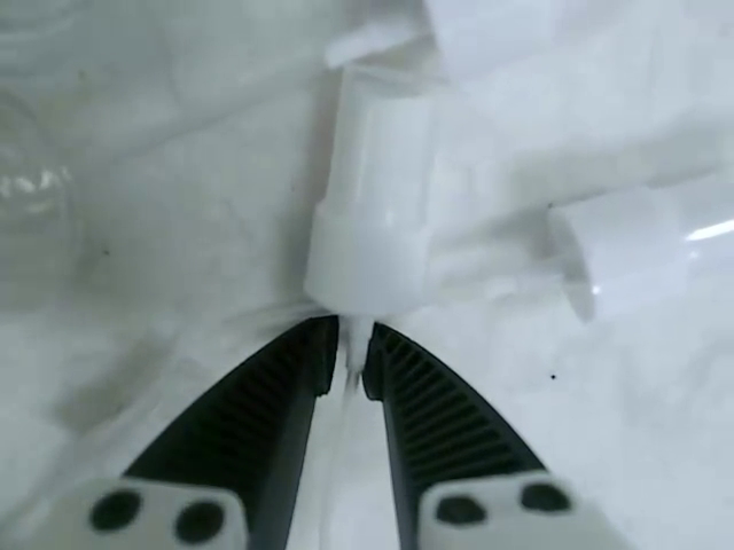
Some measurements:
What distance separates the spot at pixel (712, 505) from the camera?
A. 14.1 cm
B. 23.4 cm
A
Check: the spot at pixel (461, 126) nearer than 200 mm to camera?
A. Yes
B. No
A
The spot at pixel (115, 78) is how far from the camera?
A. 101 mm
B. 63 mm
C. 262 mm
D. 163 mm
A
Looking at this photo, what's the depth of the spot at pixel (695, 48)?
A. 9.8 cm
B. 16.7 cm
A
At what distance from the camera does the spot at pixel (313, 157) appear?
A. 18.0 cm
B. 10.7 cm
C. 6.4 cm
B
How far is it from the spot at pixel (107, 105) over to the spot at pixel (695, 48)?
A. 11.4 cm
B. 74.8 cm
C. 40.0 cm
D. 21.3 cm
A
